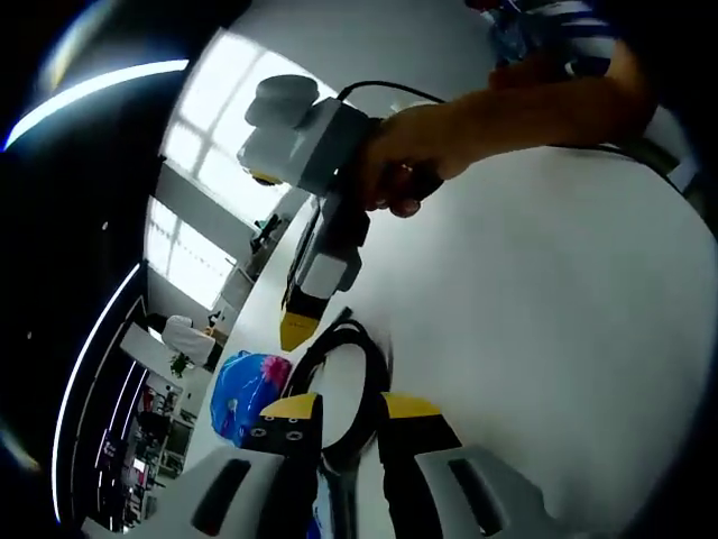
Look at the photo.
Q: If you measured straight from the point at <204, 427> to the point at <204, 147> with a ruler, what would you get?
A: 256.3 centimeters
Q: What's the distance between the point at <217, 318> and the point at <459, 371>?
A: 337.9 centimeters
Q: How far off is the point at <204, 427> from whoever took this picture?
A: 51.5 centimeters
